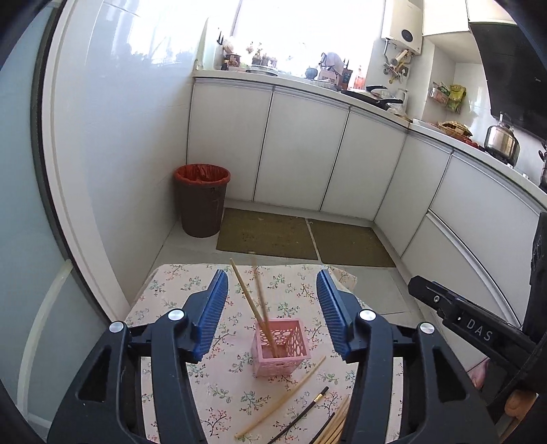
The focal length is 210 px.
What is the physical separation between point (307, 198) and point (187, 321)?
116.7cm

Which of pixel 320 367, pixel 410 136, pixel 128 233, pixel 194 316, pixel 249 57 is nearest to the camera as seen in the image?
pixel 194 316

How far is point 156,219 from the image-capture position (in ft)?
2.522

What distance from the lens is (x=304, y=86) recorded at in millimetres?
843

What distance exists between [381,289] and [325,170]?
2.262 feet

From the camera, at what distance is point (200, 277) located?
46.5 cm

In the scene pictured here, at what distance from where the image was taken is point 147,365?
0.260 metres

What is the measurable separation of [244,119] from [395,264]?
1.148m

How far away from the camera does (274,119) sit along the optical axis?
94.2 cm

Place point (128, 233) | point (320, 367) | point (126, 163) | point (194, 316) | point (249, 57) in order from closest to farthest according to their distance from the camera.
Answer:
point (194, 316), point (320, 367), point (126, 163), point (128, 233), point (249, 57)

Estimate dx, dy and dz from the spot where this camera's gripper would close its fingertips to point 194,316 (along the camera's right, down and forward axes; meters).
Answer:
(-0.034, 0.006, -0.049)

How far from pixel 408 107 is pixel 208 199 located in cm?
161.9

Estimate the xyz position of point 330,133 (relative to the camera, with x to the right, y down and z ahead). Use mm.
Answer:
(294, -466, 989)

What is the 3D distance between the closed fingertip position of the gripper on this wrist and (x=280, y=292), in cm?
36.2

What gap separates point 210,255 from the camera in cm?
89.6

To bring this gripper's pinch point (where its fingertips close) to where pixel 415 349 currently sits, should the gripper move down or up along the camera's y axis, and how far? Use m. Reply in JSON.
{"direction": "down", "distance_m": 0.019}

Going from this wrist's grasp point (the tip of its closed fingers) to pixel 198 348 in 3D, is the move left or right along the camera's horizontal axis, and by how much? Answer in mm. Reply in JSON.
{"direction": "left", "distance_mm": 30}

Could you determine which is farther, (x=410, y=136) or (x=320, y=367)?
(x=410, y=136)

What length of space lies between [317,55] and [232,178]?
46.98 inches

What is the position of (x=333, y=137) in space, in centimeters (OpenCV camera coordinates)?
(31.3, -44.6, 100.3)

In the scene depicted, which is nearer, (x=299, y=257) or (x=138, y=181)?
(x=138, y=181)

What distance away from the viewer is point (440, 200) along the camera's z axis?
0.737 meters

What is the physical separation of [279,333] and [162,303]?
10.08 inches

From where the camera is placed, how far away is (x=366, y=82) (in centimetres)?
125.0

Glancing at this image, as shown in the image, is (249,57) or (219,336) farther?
(249,57)

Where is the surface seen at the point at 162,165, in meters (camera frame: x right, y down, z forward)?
(-0.451, -0.236, 0.752)

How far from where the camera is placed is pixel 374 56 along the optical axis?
111.9 cm
